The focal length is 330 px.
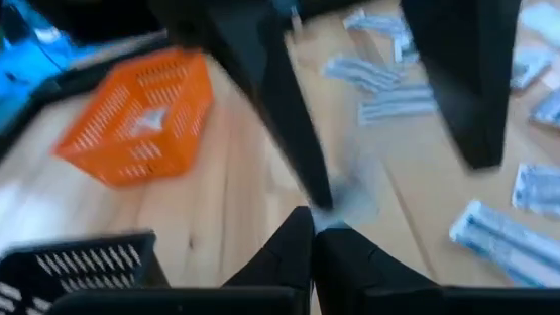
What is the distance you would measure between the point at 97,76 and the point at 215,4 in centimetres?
50.8

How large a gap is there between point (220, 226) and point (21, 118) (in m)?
0.439

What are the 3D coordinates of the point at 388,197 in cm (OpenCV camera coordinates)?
(7.3, 2.7, 21.7)

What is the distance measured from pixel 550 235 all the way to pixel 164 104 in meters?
0.381

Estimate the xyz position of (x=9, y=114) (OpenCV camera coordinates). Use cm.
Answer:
(-41.2, -6.5, 49.7)

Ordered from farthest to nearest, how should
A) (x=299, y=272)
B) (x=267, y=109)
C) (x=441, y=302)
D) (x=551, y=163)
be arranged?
1. (x=551, y=163)
2. (x=267, y=109)
3. (x=299, y=272)
4. (x=441, y=302)

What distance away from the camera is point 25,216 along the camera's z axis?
0.327 metres

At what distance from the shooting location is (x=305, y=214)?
98 millimetres

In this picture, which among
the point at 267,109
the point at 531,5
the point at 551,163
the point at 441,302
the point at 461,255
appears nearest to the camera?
the point at 441,302

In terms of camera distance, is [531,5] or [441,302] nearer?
[441,302]

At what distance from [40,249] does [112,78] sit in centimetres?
22.8

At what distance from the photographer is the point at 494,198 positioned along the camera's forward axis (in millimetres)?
194

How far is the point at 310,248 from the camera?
7.5 cm

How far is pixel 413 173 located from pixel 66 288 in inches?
9.87

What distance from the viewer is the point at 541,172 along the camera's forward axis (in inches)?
7.77

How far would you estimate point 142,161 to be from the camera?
0.286m

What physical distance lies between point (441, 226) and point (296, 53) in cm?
28.6

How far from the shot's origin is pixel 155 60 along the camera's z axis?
1.221ft

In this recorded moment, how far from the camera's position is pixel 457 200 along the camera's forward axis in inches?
7.91

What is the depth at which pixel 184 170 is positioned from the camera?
298 mm

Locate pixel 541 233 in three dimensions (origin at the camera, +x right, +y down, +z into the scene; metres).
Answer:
(0.140, 0.041, 0.172)

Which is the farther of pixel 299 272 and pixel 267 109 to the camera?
pixel 267 109

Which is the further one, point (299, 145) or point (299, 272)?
point (299, 145)
